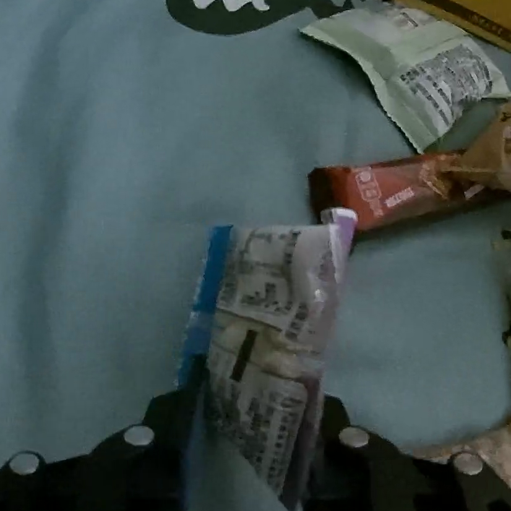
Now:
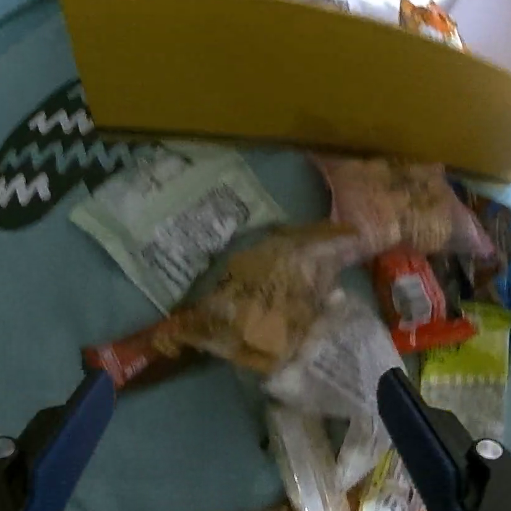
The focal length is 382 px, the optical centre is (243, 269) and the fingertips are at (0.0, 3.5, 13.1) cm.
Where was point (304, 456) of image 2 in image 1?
out of view
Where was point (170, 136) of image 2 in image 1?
out of view
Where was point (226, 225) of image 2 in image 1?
[480, 81]
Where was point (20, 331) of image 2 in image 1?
[214, 138]
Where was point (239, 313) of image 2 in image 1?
out of view
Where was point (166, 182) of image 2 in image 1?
[420, 23]
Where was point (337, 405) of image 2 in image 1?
out of view
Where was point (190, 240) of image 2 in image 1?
[455, 79]
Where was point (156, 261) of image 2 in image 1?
[420, 88]
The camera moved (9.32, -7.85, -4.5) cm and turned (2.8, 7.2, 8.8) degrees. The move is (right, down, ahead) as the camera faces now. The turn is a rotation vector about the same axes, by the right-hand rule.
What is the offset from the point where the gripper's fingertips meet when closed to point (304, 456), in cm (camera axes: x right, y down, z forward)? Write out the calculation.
Same point in image 1: out of view, so can't triangulate
Depth by eye ~ 18.1 cm
Right of the camera ~ 3.2 cm
Down from the camera ~ 9.8 cm
From the fingertips = (right, down, depth) - fingertips = (3.2, 9.8, 18.1) - (0.0, 3.5, 13.1) = (3.2, 6.3, 5.0) cm
Between the fingers? no
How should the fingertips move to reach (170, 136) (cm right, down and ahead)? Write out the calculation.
Same point in image 1: out of view, so can't triangulate
Depth by eye ~ 22.3 cm
Right of the camera ~ -4.5 cm
Down from the camera ~ -8.2 cm
From the fingertips = (right, down, depth) - fingertips = (-4.5, -8.2, 22.3) - (0.0, 3.5, 13.1) = (-4.5, -11.7, 9.2) cm
Between the fingers? no
